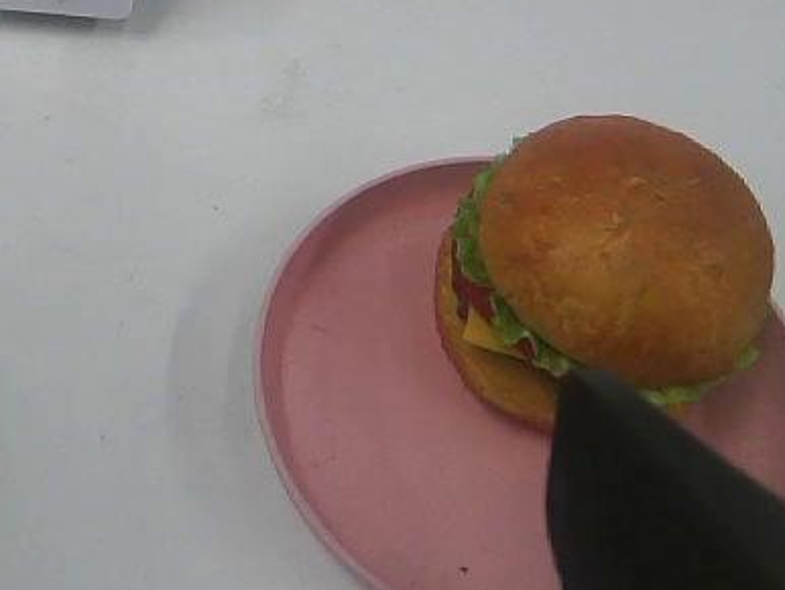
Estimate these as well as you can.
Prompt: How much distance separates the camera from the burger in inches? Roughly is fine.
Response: 13 inches

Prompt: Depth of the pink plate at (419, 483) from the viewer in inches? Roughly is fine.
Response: 15 inches

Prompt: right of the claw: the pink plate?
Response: Yes

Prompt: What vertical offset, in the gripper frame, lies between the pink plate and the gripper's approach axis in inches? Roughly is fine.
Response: 6 inches down

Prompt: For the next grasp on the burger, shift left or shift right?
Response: Right

